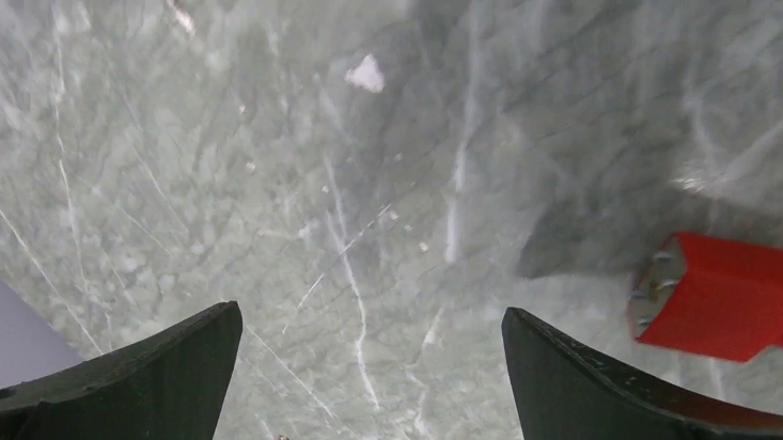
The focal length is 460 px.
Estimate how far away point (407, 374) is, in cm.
21.2
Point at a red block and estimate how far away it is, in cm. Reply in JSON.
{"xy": [723, 310], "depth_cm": 11.9}
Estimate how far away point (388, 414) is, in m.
0.23
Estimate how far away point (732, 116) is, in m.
0.11
